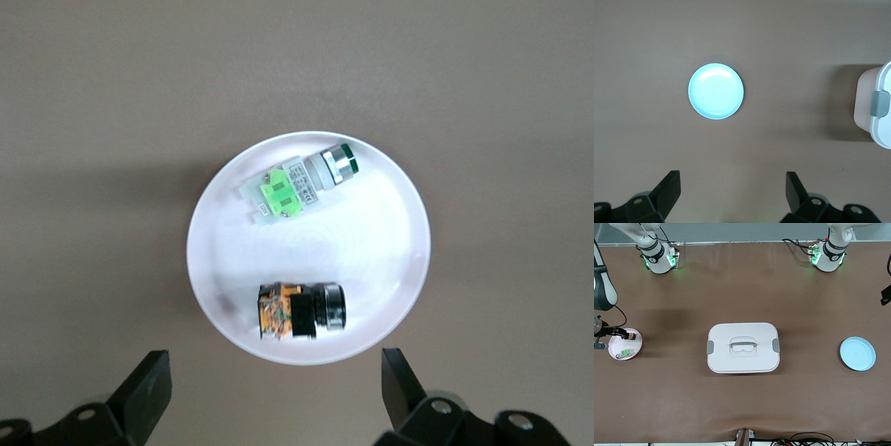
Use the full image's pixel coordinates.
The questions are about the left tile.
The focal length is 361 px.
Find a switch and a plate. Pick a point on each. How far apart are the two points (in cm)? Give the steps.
Switch: pixel (300, 311), depth ≈ 26.9 cm
Plate: pixel (376, 251), depth ≈ 29.3 cm
Gap in the image plane ≈ 7.5 cm
Depth gap = 29.3 - 26.9 = 2.4 cm
Distance = √(gap in the image plane² + depth gap²) = √(7.5² + 2.4²) = 7.9 cm
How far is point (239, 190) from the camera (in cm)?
26.9
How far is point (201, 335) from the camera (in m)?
0.302
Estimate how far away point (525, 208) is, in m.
0.296
